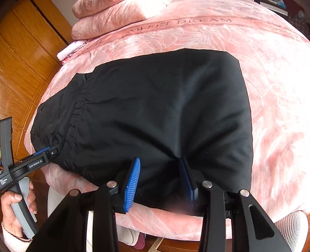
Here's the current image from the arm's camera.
Let me know the depth of pixel (137, 153).
Options: 0.13 m | 0.21 m | 0.08 m | 0.33 m
0.13 m

How far does the camera sit from pixel (97, 46)?
Options: 0.31 m | 0.50 m | 0.19 m
0.50 m

Check whether the distance from the camera to pixel (200, 207) is below 0.1 m.
Options: No | Yes
Yes

Looking at this photo, is pixel (78, 177) or pixel (182, 78) farther from where the picture was taken?
Options: pixel (78, 177) | pixel (182, 78)
pixel (78, 177)

For pixel (115, 88) and pixel (231, 33), whose distance to the camera is larger?
Options: pixel (231, 33) | pixel (115, 88)
pixel (231, 33)

dist pixel (200, 207) to pixel (137, 153)?
Options: 0.08 m | 0.05 m | 0.03 m
0.08 m

